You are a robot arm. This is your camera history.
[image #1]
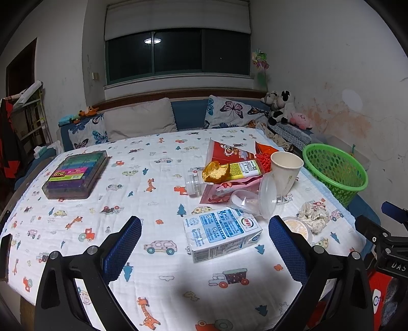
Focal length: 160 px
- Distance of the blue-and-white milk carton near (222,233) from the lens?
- 8.1 inches
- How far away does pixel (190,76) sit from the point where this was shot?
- 68.8 inches
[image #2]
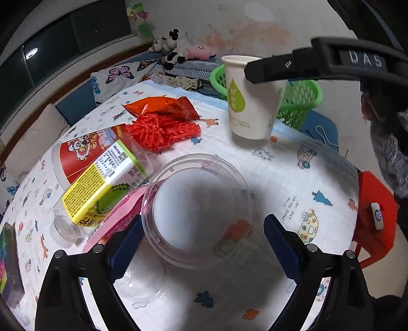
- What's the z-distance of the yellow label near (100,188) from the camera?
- 5.1 inches
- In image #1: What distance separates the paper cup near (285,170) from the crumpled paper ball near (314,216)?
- 4.2 inches
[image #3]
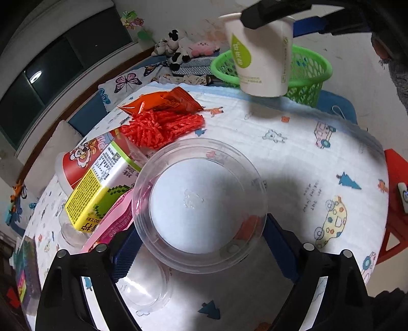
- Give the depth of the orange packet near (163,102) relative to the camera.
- 7.3 inches
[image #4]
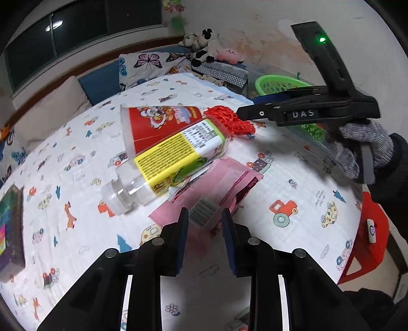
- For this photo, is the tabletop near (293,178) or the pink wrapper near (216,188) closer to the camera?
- the pink wrapper
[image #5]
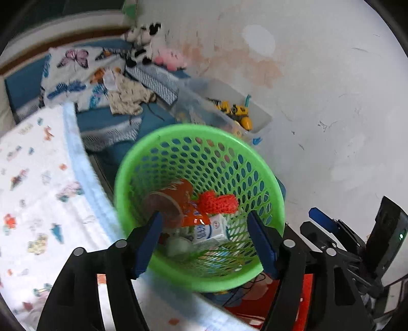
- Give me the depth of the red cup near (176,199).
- 11.0 inches
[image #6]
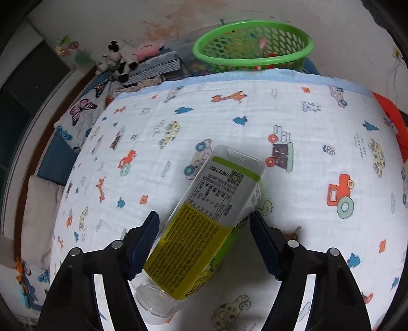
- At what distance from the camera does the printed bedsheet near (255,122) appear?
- 6.9 inches
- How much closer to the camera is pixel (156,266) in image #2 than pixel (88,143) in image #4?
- 5.3 inches
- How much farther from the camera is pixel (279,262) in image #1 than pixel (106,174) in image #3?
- 2.7 inches
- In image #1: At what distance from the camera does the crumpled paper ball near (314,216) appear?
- 8.7 inches
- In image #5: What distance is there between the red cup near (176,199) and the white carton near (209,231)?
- 4.7 inches
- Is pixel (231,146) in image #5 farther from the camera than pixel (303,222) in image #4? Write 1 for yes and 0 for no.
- 1
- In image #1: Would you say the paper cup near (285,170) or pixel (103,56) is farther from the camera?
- pixel (103,56)
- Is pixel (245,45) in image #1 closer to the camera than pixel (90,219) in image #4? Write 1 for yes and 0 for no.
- 0
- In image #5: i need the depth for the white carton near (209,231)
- 13.4 inches
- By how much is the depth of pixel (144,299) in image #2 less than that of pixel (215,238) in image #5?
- 8.5 inches
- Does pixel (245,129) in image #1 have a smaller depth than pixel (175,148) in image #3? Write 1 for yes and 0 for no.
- 0
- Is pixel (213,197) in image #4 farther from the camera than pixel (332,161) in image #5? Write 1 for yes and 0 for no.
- 0
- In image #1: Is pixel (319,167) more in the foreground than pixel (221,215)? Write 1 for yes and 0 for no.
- 0
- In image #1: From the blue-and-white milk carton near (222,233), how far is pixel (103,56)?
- 96.1 inches
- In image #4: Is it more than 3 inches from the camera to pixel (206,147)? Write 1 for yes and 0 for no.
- 1
